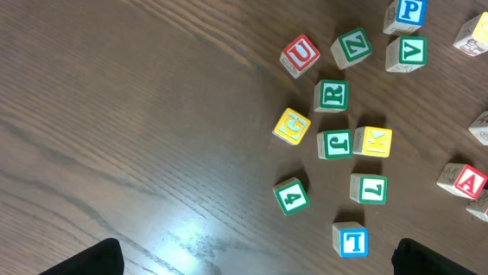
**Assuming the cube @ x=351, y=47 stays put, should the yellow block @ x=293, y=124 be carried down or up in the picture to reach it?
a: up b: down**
a

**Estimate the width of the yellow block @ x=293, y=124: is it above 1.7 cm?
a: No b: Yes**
b

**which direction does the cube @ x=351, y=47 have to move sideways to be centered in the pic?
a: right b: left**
b

